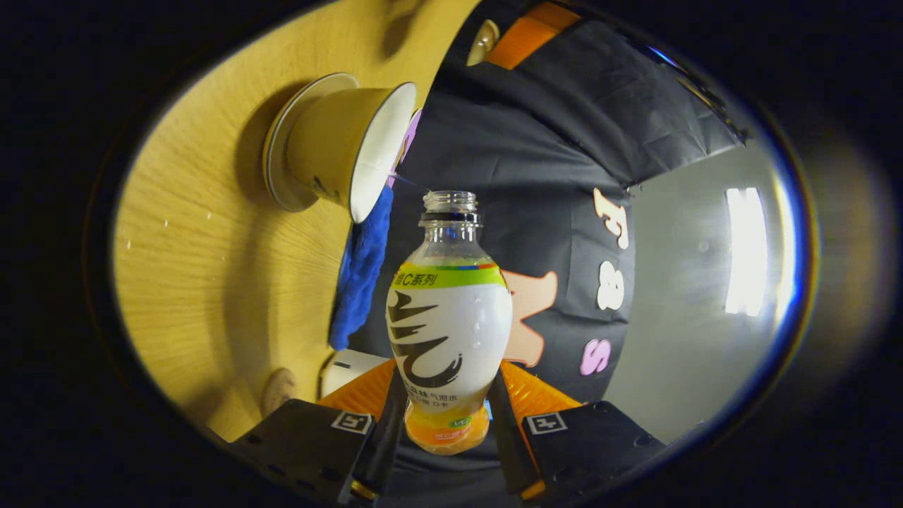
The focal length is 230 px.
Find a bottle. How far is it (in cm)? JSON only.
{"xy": [449, 295], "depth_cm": 8.2}
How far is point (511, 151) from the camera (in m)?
0.867
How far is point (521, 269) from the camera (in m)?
0.805
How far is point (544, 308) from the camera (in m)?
0.797
